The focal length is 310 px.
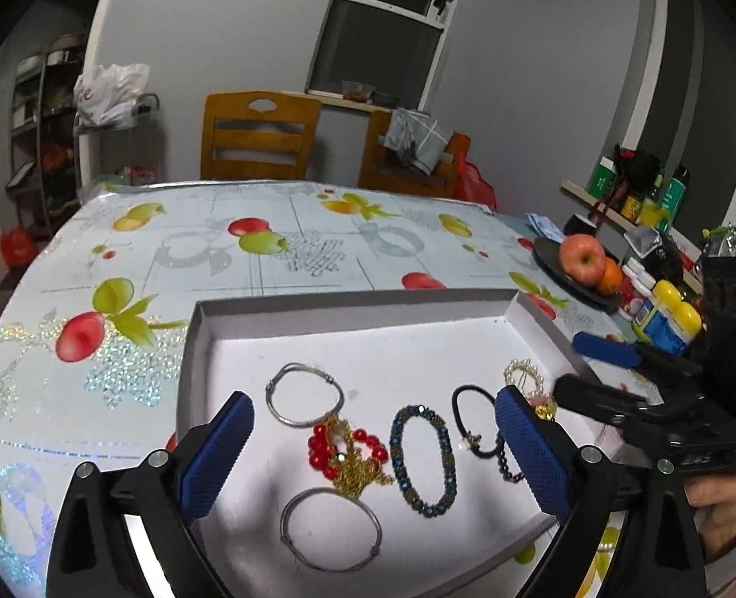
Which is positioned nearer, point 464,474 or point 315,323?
point 464,474

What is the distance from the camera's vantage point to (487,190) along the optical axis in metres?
1.09

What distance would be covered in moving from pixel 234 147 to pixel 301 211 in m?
0.75

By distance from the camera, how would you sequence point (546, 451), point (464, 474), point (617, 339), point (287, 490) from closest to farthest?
point (546, 451), point (287, 490), point (464, 474), point (617, 339)

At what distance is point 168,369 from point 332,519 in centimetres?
14.1

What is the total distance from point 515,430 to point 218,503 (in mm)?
142

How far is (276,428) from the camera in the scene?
16.2cm

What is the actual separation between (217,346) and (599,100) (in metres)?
1.30

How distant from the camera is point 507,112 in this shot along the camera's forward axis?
3.747 ft

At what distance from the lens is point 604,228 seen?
2.587 feet

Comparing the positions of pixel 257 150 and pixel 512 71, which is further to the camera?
pixel 512 71

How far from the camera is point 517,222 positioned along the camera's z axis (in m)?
0.66

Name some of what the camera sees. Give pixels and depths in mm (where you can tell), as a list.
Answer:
- fruit-patterned cloth [176, 258]: 266 mm
- black cord bracelet [470, 419]
- blue beaded bracelet [423, 462]
- orange [609, 278]: 409 mm
- pearl clip [520, 372]: 246 mm
- shallow white tray [355, 307]: 230 mm

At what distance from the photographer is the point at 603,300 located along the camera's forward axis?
391 mm

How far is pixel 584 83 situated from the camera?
2.381 ft

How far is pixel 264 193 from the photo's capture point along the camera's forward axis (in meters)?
0.43

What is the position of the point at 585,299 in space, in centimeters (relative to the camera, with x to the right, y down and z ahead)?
(37.0, -0.3, 42.8)

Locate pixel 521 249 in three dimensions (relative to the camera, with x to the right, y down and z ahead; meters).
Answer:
(0.283, -0.094, 0.512)
